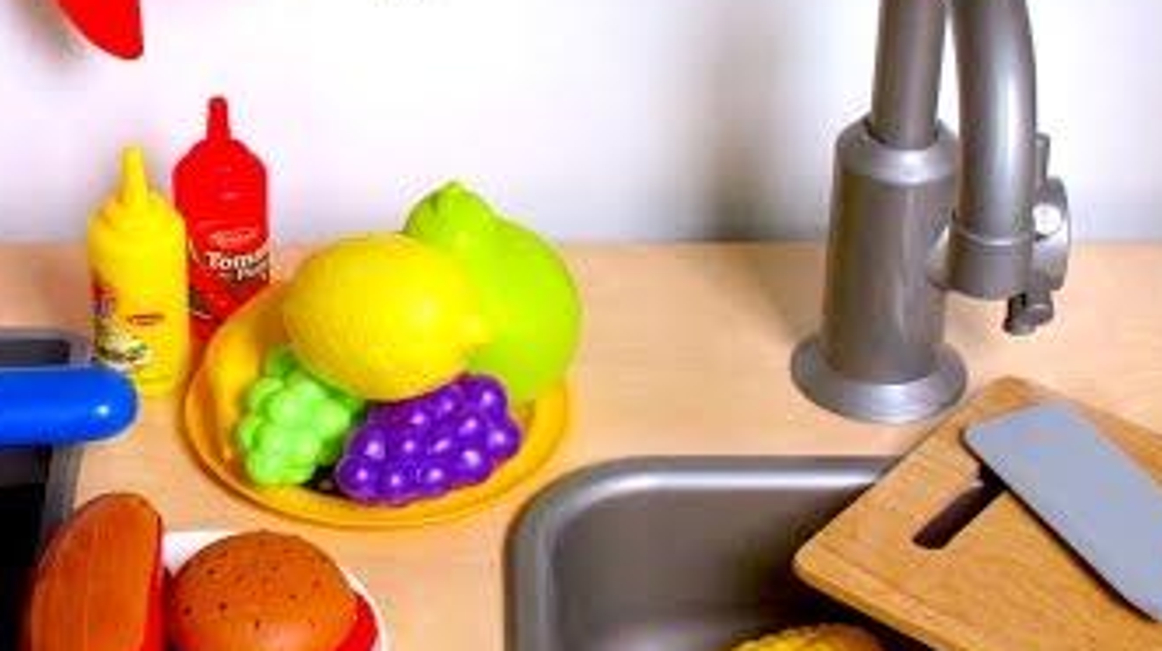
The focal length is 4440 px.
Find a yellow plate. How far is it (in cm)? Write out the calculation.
Pixel: (316, 505)
Endpoints: (187, 393), (526, 481)
Size in the image = sqrt((526 - 187)^2 + (481 - 393)^2) = 350 px
Actual size ≈ 12.5 cm
Distance = focal length * actual size / size in the image = 4440 * 12.5 / 350 = 158.6 cm
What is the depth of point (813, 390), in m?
1.594
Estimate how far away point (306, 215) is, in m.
1.709
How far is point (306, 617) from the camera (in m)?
1.440
